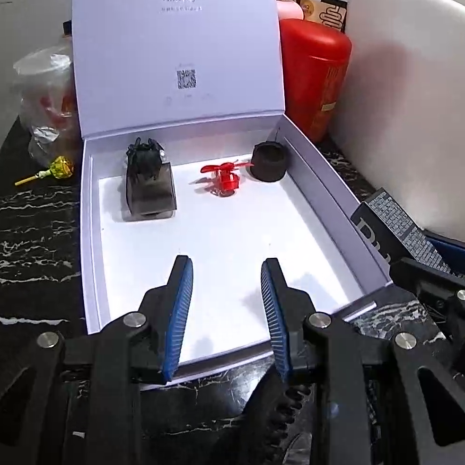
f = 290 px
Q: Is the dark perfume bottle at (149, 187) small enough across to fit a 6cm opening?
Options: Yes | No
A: Yes
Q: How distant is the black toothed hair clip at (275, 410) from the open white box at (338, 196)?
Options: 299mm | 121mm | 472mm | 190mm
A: 190mm
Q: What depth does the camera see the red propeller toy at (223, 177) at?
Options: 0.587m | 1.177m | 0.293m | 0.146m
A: 0.293m
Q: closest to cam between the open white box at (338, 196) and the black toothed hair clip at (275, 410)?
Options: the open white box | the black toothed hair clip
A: the black toothed hair clip
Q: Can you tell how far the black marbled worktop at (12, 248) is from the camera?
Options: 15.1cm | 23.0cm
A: 23.0cm
